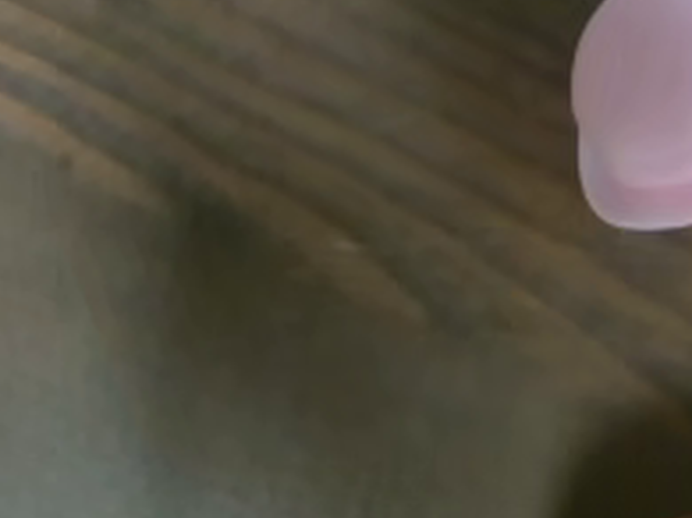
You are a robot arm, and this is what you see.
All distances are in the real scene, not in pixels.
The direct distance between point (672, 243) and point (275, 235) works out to 9.3 cm.
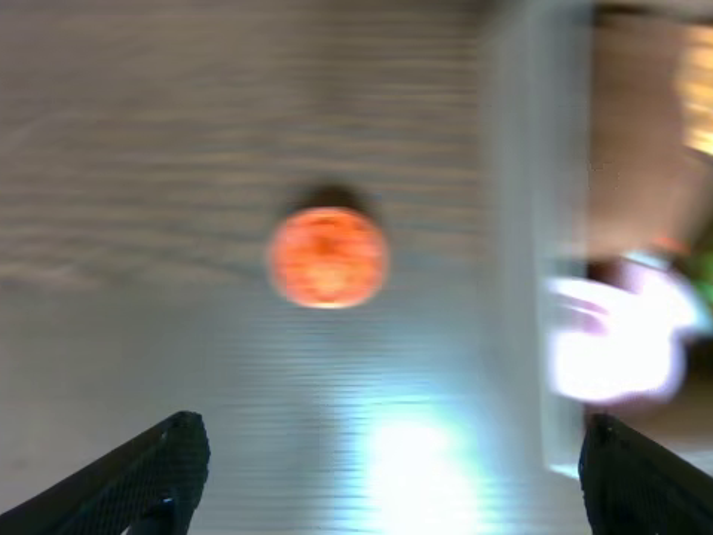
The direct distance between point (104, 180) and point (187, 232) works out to 5.1 cm.
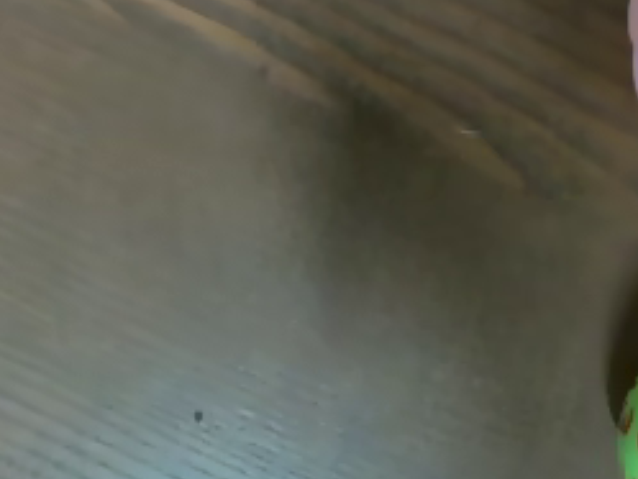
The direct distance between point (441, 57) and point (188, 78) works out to 8.0 cm.
